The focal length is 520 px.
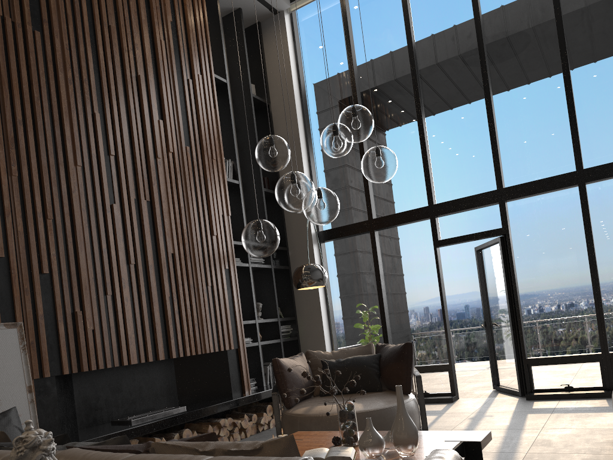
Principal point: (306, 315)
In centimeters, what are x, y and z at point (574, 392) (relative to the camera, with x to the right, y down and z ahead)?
(302, 86, 591)

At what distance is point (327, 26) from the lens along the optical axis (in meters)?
7.53

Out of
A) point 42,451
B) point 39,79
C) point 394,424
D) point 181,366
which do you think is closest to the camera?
point 42,451

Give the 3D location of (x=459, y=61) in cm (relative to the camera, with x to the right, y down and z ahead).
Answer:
(192, -318, 657)

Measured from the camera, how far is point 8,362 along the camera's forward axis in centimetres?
388

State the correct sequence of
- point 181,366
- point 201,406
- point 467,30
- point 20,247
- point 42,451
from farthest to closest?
point 467,30 > point 181,366 > point 201,406 > point 20,247 > point 42,451

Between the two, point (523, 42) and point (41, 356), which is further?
point (523, 42)

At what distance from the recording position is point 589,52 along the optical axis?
5.82m

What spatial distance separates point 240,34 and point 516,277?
16.6 feet

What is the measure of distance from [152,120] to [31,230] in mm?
1966

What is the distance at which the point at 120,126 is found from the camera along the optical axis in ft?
16.8

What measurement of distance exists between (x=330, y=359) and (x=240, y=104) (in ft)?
13.3

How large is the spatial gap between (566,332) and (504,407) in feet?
3.87

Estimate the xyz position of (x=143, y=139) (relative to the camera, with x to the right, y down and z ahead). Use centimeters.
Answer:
(-167, -180, 536)

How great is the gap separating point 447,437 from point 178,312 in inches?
127

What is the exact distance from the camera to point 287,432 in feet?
16.1

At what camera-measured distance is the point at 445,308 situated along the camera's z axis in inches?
265

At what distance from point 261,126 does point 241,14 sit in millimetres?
1499

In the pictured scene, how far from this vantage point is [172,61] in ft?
19.1

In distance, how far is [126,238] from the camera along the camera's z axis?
16.5ft

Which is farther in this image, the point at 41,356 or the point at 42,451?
the point at 41,356

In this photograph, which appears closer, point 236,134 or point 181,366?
point 181,366

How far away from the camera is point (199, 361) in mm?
6008
